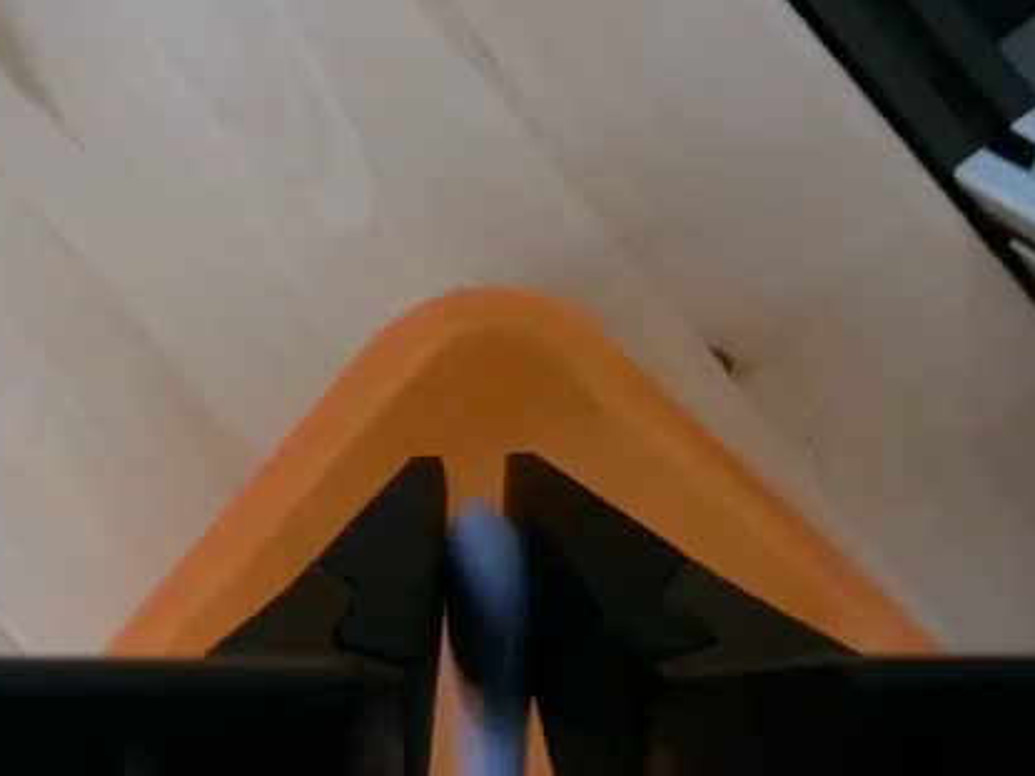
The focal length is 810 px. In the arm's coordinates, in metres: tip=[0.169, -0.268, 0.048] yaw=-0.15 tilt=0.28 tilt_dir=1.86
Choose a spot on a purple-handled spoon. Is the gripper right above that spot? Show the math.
Purple-handled spoon: pixel (480, 610)
Where the gripper would land: (493, 426)
Gap right in the image ~ 0.000 m
Gap up in the image ~ -0.005 m
Image right, in the arm's axes = (cos(yaw), sin(yaw)) = (cos(-0.15), sin(-0.15)) = (0.989, -0.149)
Image up, in the arm's axes = (-sin(yaw), cos(yaw)) = (0.149, 0.989)
Move = gap right * image right + gap up * image up = 0.000 * (0.989, -0.149) + (-0.005) * (0.149, 0.989) = (-0.001, -0.005) m
New position = tip + move = (0.169, -0.268) + (-0.001, -0.005) = (0.168, -0.273) m
Distance to move = sqrt((-0.001)**2 + (-0.005)**2) = 0.005 m
Lined up (within 0.02 m)? 0.005 < 0.02, so yes
